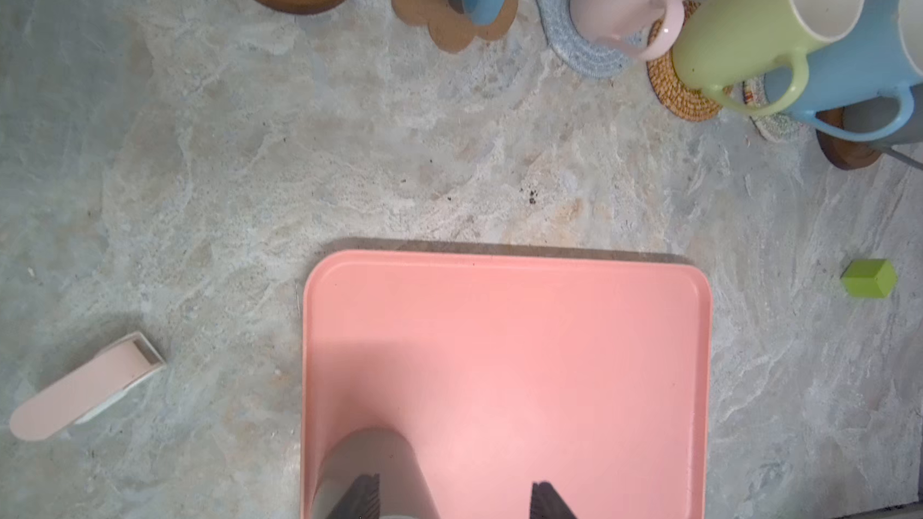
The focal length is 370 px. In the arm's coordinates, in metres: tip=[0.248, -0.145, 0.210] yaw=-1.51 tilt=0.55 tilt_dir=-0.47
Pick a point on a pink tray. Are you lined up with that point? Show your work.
Pink tray: at (532, 365)
Where the gripper would land: (383, 346)
Gap right in the picture ≈ 0.128 m
Gap up in the picture ≈ -0.023 m
Picture right, in the arm's axes = (cos(yaw), sin(yaw)) = (cos(-1.51), sin(-1.51)) = (0.061, -0.998)
Picture up, in the arm's axes = (-sin(yaw), cos(yaw)) = (0.998, 0.061)
Move = gap right × picture right + gap up × picture up = 0.128 × (0.061, -0.998) + (-0.023) × (0.998, 0.061) = (-0.015, -0.129) m
New position = tip + move = (0.248, -0.145) + (-0.015, -0.129) = (0.233, -0.274) m
Distance to move = √((-0.015)² + (-0.129)²) = 0.130 m
Lined up (within 0.02 m)? 0.130 ≥ 0.02, so no
